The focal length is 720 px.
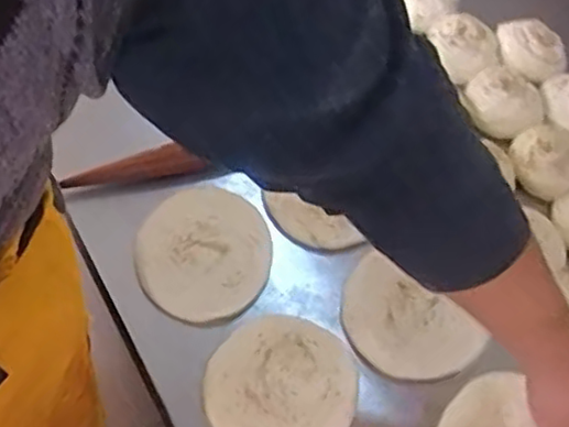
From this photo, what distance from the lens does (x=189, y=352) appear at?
62.2cm

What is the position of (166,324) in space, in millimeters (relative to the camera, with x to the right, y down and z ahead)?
(-107, 100, 635)

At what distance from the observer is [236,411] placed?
23.47 inches

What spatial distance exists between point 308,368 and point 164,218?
0.193m

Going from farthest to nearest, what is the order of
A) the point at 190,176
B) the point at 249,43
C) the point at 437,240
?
1. the point at 190,176
2. the point at 437,240
3. the point at 249,43

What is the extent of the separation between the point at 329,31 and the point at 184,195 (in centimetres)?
40.8

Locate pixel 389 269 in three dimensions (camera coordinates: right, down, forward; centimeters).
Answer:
(9.4, 5.2, 67.4)

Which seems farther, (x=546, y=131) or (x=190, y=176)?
(x=546, y=131)

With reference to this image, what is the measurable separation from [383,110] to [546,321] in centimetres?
23.0

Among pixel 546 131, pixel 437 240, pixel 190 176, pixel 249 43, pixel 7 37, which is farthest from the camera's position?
pixel 546 131

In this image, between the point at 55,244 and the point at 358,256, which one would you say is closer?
the point at 55,244

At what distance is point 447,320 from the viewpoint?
0.648m

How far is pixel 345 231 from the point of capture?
0.686 meters

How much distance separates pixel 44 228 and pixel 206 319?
21.2cm

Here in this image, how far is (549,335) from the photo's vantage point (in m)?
0.509

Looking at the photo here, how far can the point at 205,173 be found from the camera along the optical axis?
65.5cm

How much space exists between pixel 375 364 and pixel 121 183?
289mm

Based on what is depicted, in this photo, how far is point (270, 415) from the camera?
597mm

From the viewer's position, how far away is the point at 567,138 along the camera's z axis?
763 millimetres

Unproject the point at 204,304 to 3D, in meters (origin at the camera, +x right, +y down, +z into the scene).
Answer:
(-0.074, 0.083, 0.645)

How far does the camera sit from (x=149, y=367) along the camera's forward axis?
61.4 centimetres

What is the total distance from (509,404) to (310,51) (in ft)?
1.369
